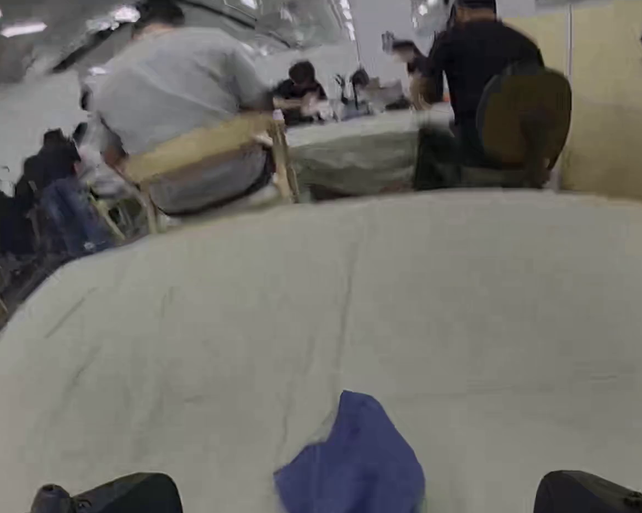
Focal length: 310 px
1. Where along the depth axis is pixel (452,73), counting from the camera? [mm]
1035 mm
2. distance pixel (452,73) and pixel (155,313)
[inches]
49.0 in
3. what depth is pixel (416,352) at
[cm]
29.4 cm
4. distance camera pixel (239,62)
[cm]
82.8 cm
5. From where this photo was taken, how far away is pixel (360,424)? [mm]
235 mm
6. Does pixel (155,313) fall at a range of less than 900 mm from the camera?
Yes
